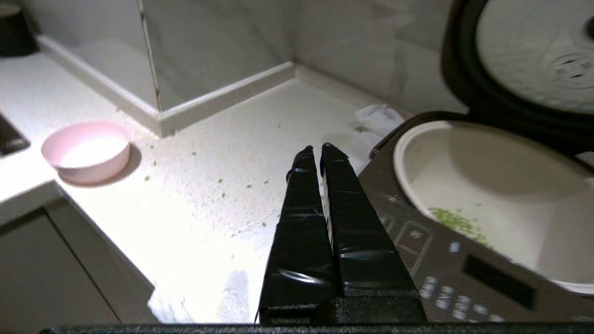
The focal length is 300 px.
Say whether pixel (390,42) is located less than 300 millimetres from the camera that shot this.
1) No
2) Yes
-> 1
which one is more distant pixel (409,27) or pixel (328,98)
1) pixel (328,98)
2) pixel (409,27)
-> 1
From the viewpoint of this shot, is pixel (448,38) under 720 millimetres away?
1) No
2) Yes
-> 2
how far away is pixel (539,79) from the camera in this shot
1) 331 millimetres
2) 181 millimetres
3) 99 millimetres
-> 1
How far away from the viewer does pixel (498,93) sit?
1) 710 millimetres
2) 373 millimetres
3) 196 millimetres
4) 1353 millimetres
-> 2
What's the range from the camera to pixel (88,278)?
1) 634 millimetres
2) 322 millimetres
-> 1
